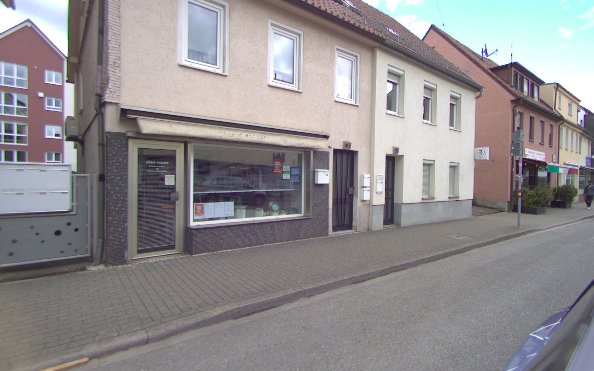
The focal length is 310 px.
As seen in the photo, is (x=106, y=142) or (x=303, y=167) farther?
(x=303, y=167)

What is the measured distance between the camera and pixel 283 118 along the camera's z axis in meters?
6.87

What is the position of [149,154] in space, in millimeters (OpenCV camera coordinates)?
(-4392, -808, 9393)

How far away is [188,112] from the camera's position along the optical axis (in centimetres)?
553

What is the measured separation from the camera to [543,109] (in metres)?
18.2

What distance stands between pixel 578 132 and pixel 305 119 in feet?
90.0

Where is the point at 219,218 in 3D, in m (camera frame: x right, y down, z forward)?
(-1.49, 0.72, 6.25)

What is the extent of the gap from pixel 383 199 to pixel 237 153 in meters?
5.20

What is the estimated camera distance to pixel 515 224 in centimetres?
1079

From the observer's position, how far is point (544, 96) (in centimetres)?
2113

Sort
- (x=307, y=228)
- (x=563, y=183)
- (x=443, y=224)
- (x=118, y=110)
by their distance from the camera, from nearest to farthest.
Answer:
(x=118, y=110) → (x=307, y=228) → (x=443, y=224) → (x=563, y=183)

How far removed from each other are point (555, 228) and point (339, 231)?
26.8ft

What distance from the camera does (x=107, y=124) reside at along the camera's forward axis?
484 cm

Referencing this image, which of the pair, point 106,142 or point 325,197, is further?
point 325,197

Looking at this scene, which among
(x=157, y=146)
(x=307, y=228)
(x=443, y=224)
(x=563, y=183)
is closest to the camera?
(x=157, y=146)

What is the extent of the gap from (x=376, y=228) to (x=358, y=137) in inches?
101

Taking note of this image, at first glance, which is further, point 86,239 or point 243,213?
point 243,213

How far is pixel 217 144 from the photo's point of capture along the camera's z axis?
6206mm

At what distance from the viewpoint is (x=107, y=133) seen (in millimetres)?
4847

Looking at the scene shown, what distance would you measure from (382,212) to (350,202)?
1.17 meters

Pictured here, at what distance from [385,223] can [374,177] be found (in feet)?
5.31

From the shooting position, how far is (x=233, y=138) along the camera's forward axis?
591cm

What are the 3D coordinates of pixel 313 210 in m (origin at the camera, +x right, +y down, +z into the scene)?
(0.51, 0.67, 7.49)
